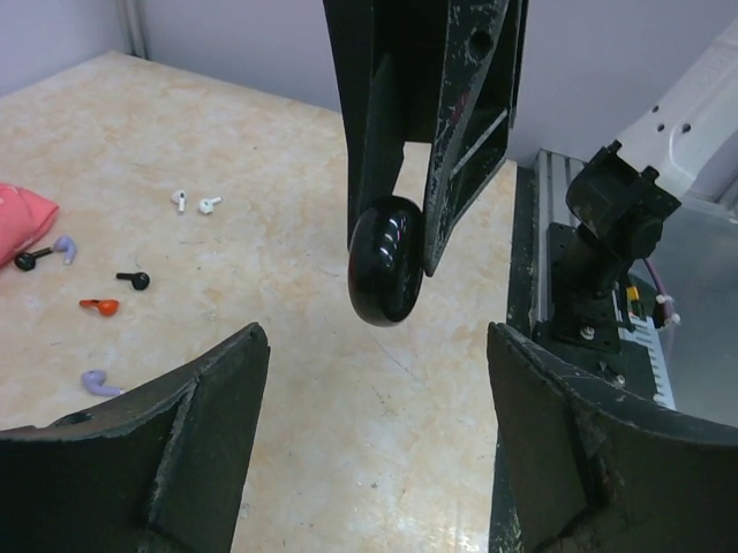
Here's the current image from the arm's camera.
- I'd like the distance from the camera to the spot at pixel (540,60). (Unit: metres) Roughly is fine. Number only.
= 0.65
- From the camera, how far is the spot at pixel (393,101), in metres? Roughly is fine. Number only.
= 0.19
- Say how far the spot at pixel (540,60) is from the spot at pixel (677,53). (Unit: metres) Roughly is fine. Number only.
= 0.18
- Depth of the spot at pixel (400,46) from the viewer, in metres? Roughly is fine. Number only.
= 0.18
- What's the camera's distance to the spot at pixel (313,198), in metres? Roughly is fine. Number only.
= 0.55
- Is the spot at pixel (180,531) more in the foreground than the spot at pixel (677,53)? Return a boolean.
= True
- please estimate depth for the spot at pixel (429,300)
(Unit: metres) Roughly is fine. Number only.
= 0.46
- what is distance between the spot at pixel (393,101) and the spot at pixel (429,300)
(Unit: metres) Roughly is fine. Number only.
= 0.29
